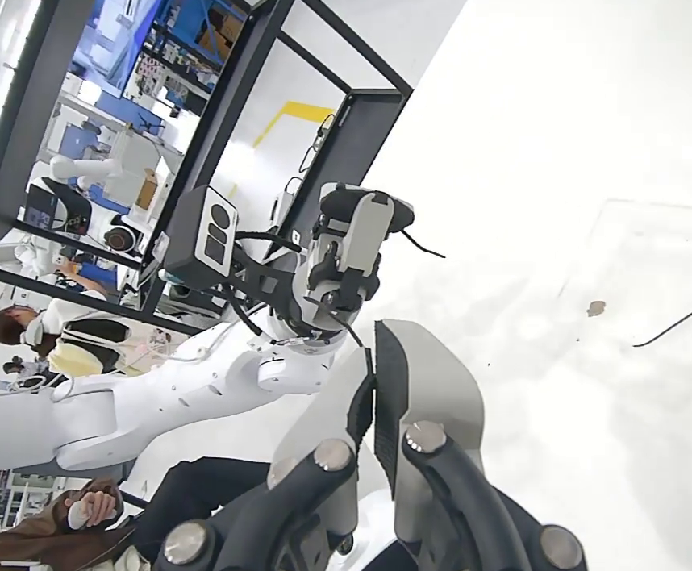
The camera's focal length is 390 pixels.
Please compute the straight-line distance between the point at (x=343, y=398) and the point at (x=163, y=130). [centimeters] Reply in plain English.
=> Straight-line distance, the point at (x=343, y=398) to the point at (x=163, y=130): 443 centimetres.
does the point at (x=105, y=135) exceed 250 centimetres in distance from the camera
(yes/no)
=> yes
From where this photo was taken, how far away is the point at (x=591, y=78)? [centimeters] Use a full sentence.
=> The image puts the point at (x=591, y=78) at a depth of 36 centimetres.
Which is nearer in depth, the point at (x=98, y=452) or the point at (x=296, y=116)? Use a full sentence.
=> Of the point at (x=98, y=452) and the point at (x=296, y=116), the lower depth value goes to the point at (x=98, y=452).
